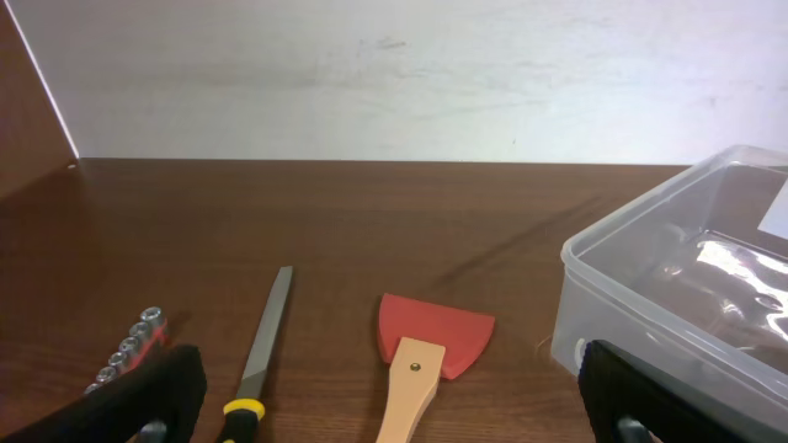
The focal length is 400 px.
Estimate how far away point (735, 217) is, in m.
0.40
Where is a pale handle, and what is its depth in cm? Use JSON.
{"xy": [414, 373], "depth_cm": 27.6}
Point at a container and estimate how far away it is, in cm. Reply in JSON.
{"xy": [674, 293], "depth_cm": 36.4}
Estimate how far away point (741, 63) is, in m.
0.53
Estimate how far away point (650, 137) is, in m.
0.59
